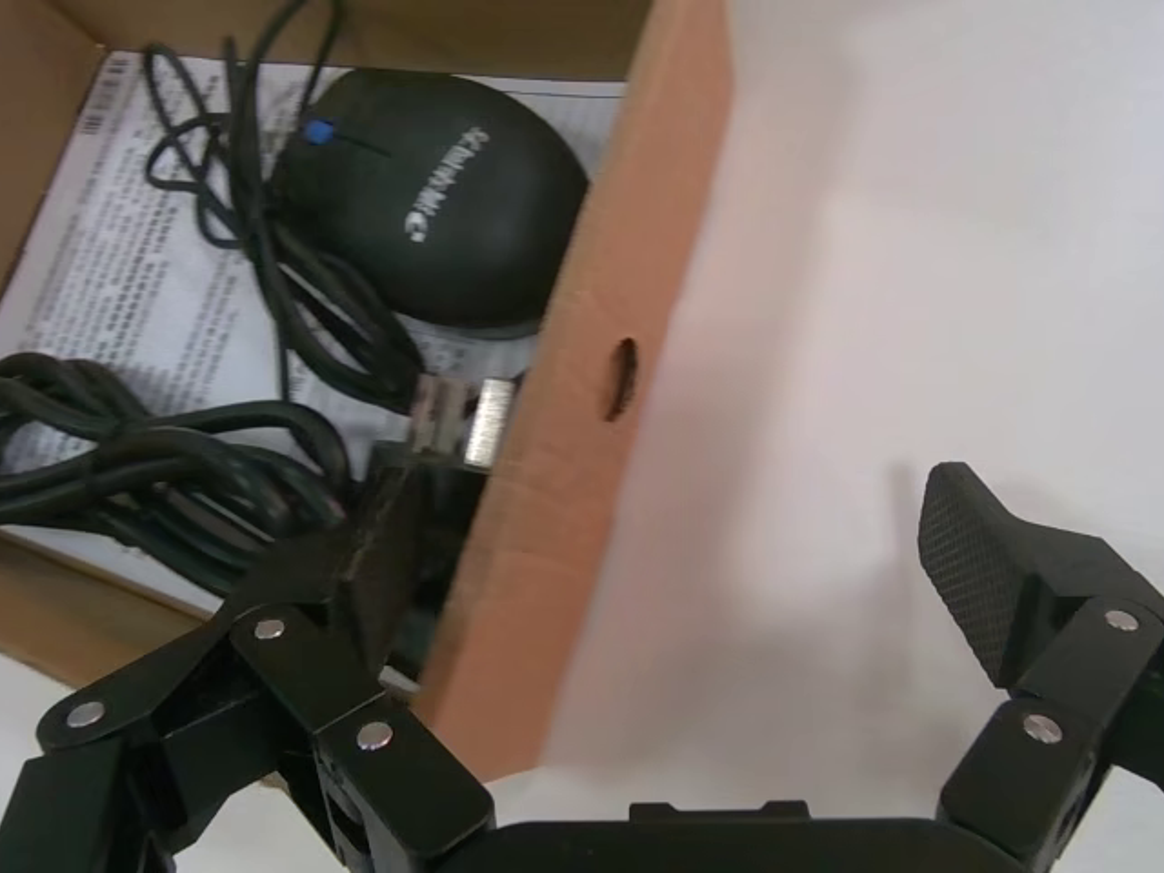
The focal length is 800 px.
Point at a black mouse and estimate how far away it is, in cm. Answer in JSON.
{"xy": [428, 180], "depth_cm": 18.5}
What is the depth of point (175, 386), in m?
0.244
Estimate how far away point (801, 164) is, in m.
0.198
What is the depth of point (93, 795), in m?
0.076
